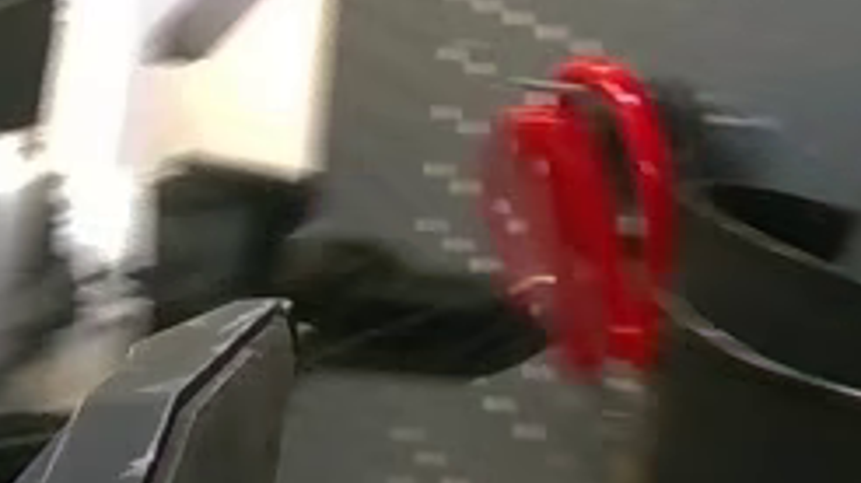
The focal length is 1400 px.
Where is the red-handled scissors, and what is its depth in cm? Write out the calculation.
Location: (575, 176)
Endpoints: (577, 61), (577, 369)
Span in the image = 369 - 61 = 308 px
True span ≈ 9.0 cm
Depth = focal length · true span / span in the image = 1400 · 9.0 / 308 = 40.9 cm
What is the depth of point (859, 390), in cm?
24.1
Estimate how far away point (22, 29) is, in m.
1.36
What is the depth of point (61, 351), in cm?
35.0
